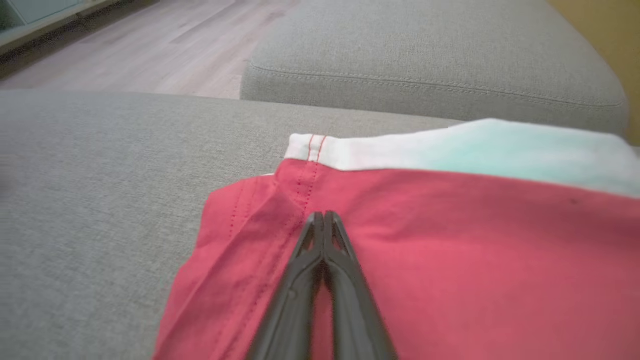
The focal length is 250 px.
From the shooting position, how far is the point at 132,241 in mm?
122

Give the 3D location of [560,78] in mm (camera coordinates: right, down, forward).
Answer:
(293, -148, 285)

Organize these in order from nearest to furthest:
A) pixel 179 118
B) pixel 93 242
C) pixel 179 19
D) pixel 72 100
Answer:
pixel 93 242 → pixel 179 118 → pixel 72 100 → pixel 179 19

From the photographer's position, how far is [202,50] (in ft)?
4.111

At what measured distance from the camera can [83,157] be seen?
0.567 ft

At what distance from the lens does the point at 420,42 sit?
0.328 metres

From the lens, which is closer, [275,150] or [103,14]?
[275,150]

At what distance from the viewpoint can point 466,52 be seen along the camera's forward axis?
0.310 m

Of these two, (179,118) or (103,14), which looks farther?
(103,14)

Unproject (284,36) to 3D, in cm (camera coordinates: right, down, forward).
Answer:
(-5.5, -25.2, 37.5)

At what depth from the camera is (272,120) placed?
0.197 metres

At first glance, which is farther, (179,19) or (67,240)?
(179,19)

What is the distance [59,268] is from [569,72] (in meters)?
0.510

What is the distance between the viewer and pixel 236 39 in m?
1.317

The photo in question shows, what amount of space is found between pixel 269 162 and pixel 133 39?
1.935 metres

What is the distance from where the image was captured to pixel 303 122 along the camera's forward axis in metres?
0.195

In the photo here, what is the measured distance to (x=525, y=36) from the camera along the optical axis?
1.074 ft

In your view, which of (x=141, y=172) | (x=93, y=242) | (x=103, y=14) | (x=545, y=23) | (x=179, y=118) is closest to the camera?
(x=93, y=242)

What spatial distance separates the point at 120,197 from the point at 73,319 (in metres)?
0.070

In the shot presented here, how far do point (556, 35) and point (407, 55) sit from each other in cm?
24.4

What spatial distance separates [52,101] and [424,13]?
0.498 metres

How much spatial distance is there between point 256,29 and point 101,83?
83.8 centimetres

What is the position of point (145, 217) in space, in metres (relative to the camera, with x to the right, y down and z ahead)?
(-0.095, 0.010, 0.132)
